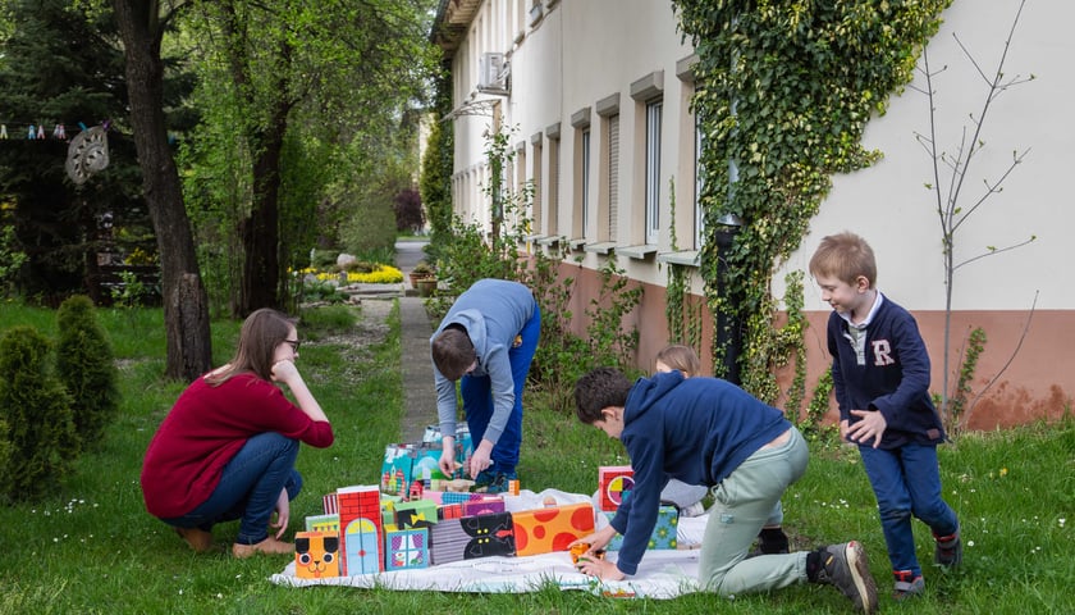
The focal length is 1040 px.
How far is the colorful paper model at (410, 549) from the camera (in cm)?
506.6
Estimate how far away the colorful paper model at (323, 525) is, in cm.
498.4
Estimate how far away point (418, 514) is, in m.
5.102
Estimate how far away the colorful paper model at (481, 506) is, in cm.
546.9
